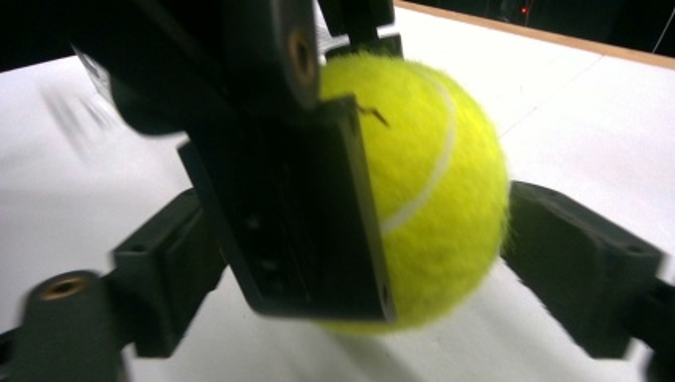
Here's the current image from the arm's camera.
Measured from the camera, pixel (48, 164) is 22.1 cm away.
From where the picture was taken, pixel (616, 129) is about 23.7 cm away.
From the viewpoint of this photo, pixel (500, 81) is 29.7 cm away.
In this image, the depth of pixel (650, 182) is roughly 19.6 cm.
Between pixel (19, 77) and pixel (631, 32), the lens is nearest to pixel (19, 77).
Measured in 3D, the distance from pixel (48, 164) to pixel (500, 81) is 34.4 cm.
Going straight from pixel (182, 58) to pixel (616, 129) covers 29.4 cm.
